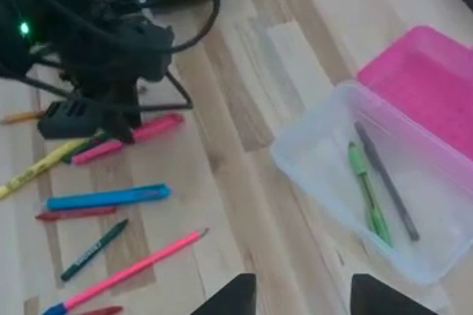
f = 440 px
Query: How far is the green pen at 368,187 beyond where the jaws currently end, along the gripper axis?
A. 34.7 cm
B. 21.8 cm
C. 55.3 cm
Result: A
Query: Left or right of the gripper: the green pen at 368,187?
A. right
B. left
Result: A
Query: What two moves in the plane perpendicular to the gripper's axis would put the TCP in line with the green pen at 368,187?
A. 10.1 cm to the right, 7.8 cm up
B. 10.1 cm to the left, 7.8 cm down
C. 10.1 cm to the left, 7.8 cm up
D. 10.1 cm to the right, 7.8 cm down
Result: D
